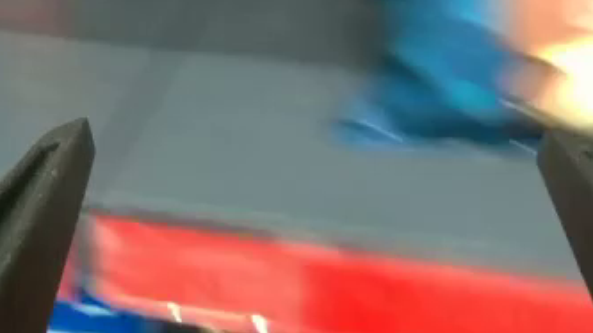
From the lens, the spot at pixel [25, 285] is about 3.5 in away.
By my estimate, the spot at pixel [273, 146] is 11.6 in from the camera.
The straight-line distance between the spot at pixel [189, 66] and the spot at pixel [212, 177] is 3.7 in.
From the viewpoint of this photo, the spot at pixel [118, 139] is 11.6 in away.
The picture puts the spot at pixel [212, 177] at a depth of 10.9 in.
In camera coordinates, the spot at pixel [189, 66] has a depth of 13.5 in.
